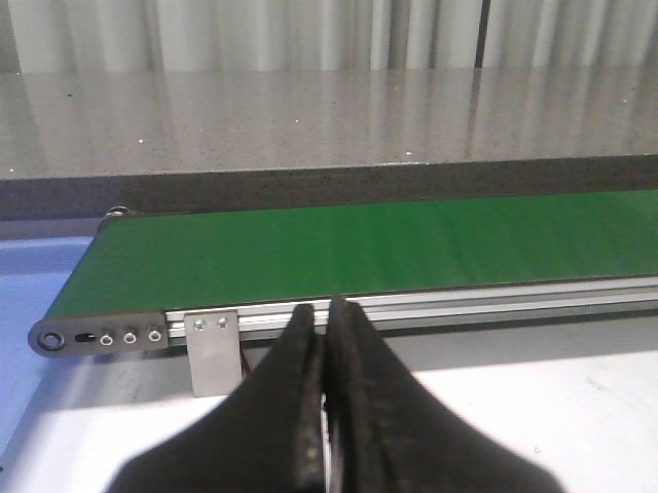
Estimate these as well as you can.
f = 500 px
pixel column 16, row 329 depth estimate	0.417 m.
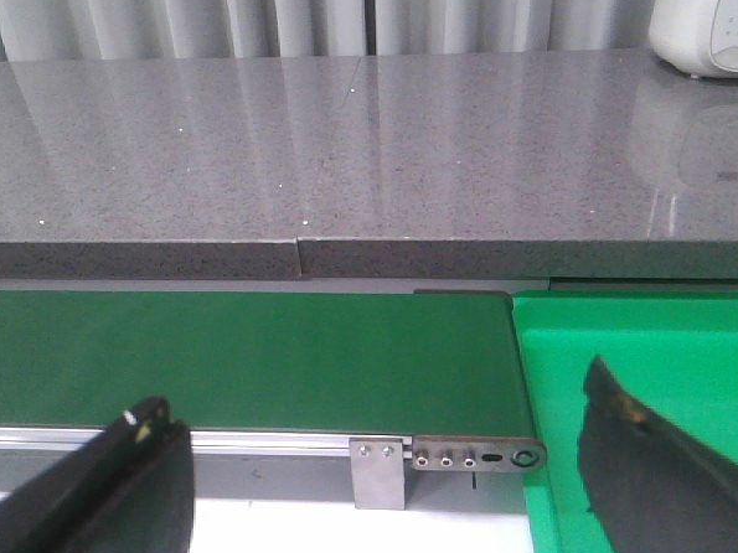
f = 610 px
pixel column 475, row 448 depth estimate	0.374 m.
